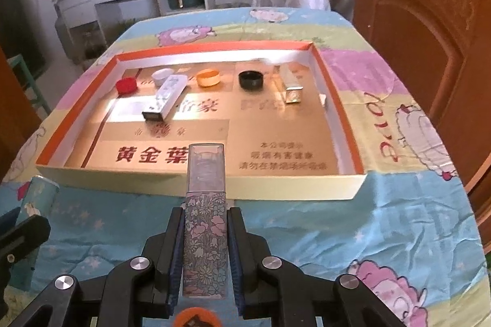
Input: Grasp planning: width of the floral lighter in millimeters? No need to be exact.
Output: 19 millimetres
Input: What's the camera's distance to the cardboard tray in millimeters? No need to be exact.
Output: 184 millimetres
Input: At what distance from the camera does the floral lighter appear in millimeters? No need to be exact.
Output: 110 millimetres
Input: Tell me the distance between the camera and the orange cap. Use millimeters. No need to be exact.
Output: 125 millimetres
